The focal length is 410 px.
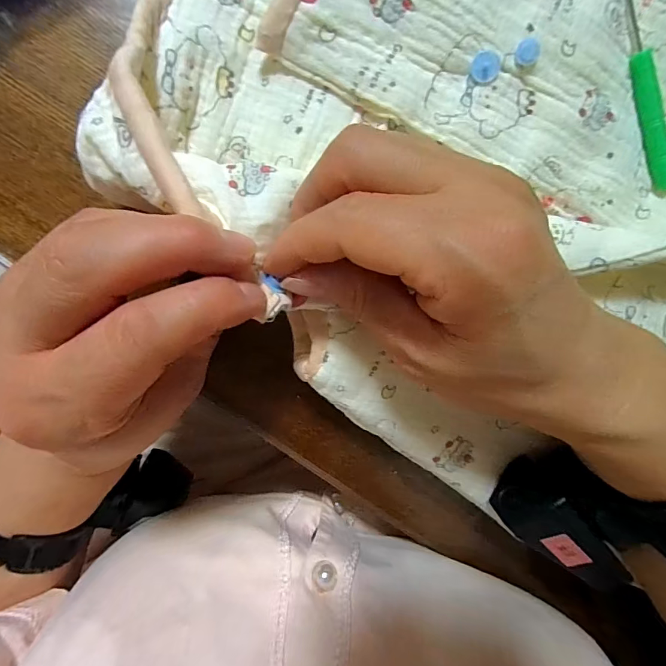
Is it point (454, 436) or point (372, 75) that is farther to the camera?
point (454, 436)

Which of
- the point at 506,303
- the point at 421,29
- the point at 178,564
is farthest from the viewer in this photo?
the point at 178,564

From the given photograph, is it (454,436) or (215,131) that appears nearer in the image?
(215,131)

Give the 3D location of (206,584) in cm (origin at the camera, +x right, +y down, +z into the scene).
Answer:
(-5.9, 11.6, 19.0)

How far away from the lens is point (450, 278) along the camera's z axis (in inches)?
4.28

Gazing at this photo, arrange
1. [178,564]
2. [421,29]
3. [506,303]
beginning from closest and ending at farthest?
[506,303] → [421,29] → [178,564]

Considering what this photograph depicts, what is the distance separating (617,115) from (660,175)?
0.038 m

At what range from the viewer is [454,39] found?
17.1 centimetres

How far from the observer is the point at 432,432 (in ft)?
0.634

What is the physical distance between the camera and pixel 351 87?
0.555ft

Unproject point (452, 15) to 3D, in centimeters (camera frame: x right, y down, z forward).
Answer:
(5.0, -13.2, 16.8)

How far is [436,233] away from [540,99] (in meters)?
0.127

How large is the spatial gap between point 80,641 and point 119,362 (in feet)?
0.477

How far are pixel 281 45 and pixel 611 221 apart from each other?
0.172 m

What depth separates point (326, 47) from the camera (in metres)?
0.164

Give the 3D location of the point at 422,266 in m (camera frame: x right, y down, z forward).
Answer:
(0.024, -0.018, 0.110)

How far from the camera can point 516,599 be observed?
0.673 ft

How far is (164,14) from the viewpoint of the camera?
15.6cm

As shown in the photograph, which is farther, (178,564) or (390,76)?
(178,564)

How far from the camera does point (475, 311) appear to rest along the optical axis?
0.367ft

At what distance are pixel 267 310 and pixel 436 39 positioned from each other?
136 millimetres

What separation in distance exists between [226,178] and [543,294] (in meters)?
0.109

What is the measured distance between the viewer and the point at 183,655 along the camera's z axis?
16.9 centimetres
